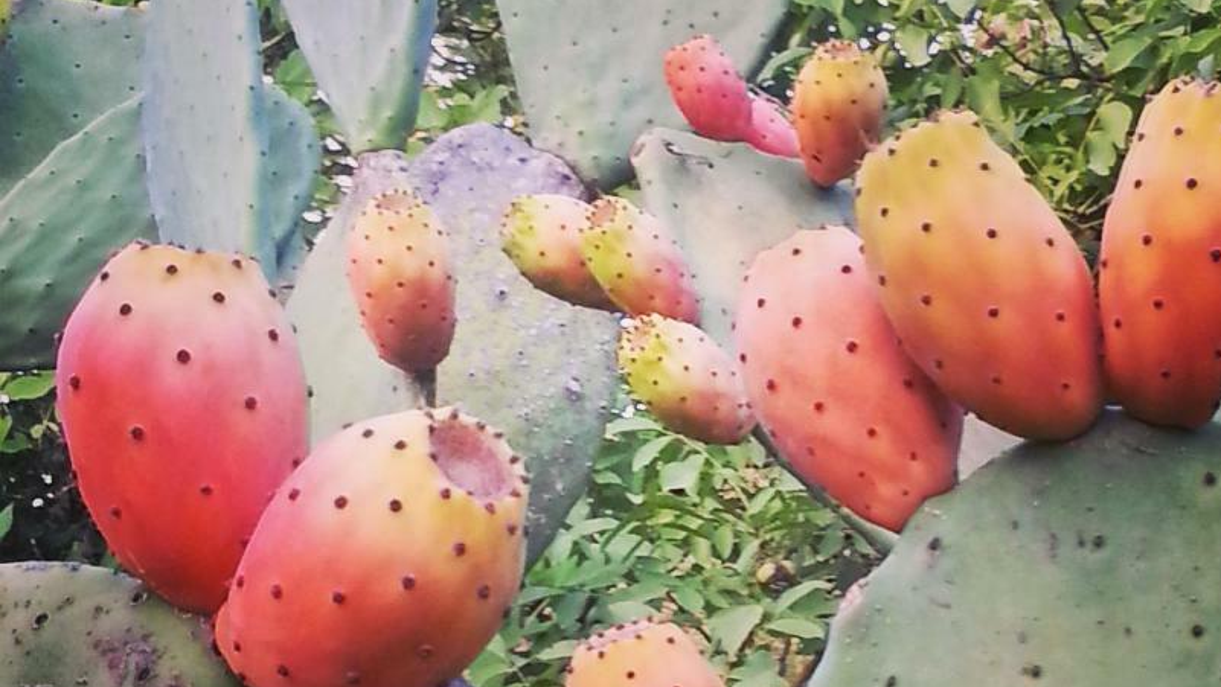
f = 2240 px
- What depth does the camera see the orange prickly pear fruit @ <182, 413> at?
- 522 mm.
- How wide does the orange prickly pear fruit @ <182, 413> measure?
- 58 mm.
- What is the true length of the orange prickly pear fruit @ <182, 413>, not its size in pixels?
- 85 mm.
